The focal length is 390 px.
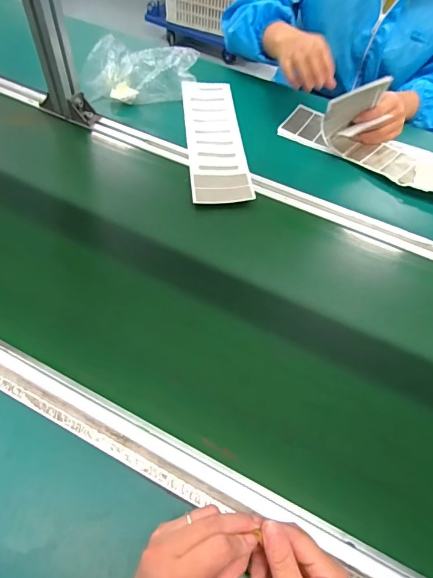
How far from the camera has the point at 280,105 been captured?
2.679ft

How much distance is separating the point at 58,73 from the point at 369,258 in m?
0.619

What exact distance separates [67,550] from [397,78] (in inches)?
40.51

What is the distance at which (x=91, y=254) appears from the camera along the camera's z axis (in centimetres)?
59.4

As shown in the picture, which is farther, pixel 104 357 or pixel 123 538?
pixel 104 357

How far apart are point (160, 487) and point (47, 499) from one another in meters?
0.109

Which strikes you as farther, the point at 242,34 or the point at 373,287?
the point at 242,34

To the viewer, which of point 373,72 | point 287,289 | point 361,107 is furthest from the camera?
point 373,72

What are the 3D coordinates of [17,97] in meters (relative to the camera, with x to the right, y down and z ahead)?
(-0.397, -0.383, 0.777)

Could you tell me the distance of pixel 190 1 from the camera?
2403 millimetres

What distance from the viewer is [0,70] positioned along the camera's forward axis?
4.171 ft

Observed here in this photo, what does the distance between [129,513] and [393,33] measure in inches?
38.61

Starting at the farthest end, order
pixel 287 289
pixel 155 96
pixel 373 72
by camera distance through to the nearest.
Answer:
pixel 373 72 → pixel 155 96 → pixel 287 289

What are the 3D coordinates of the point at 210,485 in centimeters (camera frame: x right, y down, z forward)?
(-0.6, 20.0, 39.7)

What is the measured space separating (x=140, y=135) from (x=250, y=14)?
1.104 feet

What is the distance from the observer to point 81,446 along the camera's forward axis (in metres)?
0.412

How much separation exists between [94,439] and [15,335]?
0.624ft

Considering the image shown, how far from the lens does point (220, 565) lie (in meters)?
0.274

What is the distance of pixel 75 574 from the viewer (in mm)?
355

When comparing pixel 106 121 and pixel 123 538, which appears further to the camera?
pixel 106 121

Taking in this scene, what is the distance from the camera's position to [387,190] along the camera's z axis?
68.1 cm

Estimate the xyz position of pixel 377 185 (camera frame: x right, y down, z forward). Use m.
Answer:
(0.285, -0.183, 0.686)

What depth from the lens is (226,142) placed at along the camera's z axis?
2.377ft
